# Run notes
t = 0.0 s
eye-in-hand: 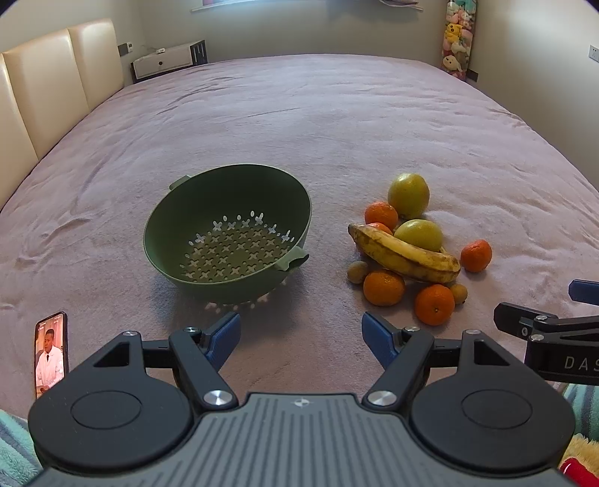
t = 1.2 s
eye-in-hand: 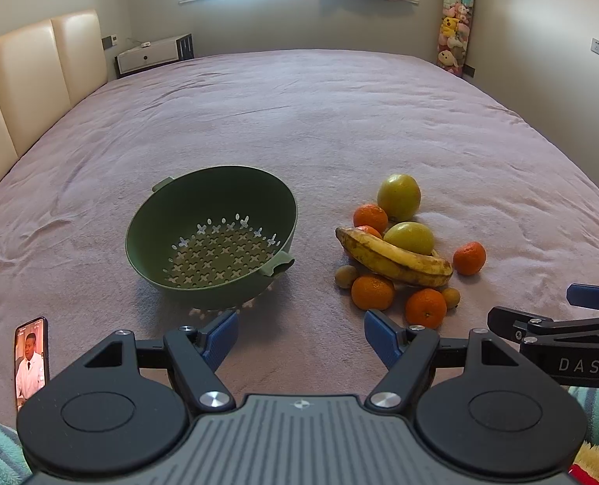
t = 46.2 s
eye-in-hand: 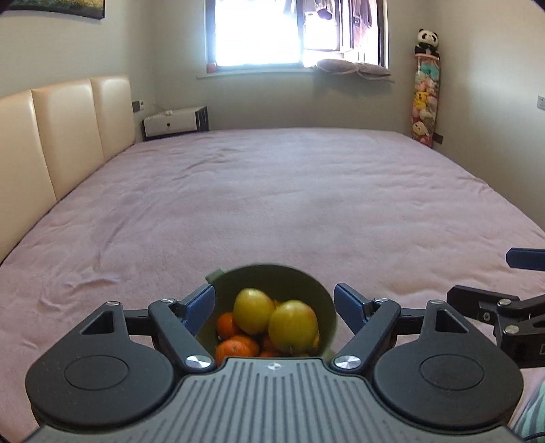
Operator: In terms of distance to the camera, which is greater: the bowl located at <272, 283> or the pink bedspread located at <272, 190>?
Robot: pink bedspread
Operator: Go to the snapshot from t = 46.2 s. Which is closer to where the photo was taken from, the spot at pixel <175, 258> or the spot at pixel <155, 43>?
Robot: spot at pixel <175, 258>
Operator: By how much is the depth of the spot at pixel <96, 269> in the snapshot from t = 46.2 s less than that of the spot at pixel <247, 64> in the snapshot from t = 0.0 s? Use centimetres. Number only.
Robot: 70.3
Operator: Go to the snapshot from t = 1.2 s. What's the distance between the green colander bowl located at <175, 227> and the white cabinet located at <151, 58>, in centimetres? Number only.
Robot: 186.9
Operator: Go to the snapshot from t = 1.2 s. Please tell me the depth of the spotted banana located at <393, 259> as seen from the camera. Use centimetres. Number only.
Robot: 28.8
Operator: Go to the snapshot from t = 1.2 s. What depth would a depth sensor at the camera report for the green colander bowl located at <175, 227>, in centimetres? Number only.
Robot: 37.2
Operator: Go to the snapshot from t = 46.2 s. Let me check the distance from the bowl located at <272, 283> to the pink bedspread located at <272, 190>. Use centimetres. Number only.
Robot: 44.6
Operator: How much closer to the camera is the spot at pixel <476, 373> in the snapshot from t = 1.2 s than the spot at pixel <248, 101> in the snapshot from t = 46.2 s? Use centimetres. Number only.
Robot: 204.1
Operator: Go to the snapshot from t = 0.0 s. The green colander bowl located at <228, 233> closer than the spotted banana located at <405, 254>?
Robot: No.
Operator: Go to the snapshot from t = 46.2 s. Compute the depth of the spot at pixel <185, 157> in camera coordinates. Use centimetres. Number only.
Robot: 115.4
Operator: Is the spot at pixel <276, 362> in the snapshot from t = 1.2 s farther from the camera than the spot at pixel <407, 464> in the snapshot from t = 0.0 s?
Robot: Yes.
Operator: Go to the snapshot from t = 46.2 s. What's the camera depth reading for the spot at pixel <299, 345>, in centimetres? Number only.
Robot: 28.2
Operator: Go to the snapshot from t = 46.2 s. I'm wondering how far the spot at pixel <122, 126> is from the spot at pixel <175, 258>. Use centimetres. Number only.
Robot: 133.6
